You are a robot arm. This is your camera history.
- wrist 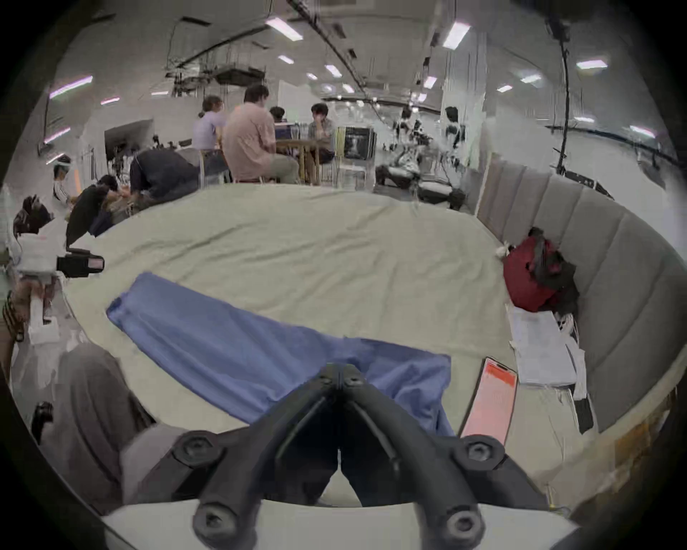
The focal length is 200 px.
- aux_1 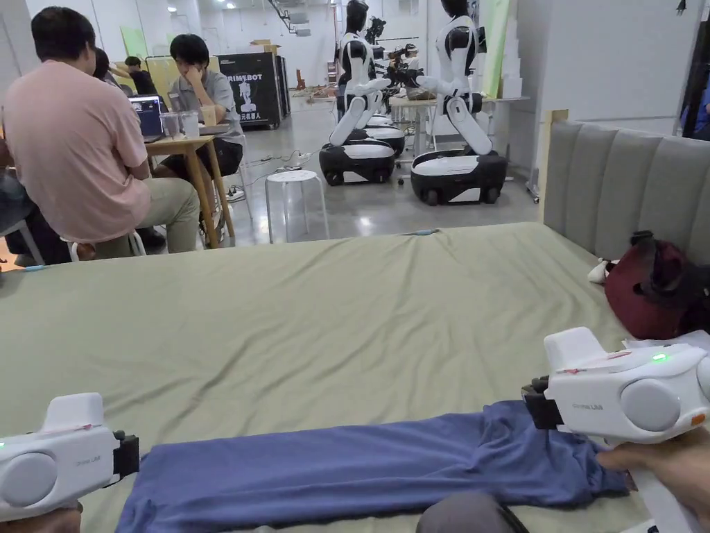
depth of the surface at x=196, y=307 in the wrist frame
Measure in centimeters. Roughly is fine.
31cm
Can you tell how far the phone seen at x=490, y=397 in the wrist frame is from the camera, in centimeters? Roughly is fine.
22cm
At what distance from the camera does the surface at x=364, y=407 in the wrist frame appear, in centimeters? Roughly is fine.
7cm
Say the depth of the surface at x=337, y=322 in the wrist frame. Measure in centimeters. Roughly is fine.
33cm
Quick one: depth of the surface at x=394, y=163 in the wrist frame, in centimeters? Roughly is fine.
336cm
